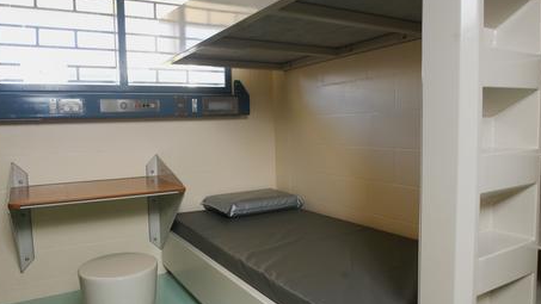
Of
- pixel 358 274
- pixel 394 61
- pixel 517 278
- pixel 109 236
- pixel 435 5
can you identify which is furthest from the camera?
pixel 109 236

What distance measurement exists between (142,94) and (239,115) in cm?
74

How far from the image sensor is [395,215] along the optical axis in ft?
7.22

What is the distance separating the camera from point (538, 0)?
124 centimetres

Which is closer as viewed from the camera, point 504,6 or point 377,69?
point 504,6

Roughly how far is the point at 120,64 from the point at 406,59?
5.88 ft

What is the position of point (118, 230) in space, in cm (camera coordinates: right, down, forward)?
(-105, 55, 265)

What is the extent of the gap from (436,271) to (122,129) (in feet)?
7.10

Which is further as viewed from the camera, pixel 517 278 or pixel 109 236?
pixel 109 236

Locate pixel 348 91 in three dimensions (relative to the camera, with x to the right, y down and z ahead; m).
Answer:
(0.49, -0.38, 2.50)

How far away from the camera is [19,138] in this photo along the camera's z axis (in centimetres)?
232

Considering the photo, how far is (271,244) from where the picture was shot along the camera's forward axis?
1963 millimetres

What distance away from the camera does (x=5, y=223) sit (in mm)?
2314

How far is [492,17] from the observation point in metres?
1.33

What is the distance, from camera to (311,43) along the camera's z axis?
231 cm

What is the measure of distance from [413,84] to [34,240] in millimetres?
2435

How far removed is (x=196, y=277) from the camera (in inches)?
88.4

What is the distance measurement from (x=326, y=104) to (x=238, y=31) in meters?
0.98

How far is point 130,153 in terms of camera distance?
2651mm

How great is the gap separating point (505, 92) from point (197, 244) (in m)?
1.74

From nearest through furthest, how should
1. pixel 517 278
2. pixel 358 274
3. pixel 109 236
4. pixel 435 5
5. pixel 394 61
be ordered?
pixel 435 5, pixel 517 278, pixel 358 274, pixel 394 61, pixel 109 236

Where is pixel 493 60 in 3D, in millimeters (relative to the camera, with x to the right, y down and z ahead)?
(613, -252, 1110)
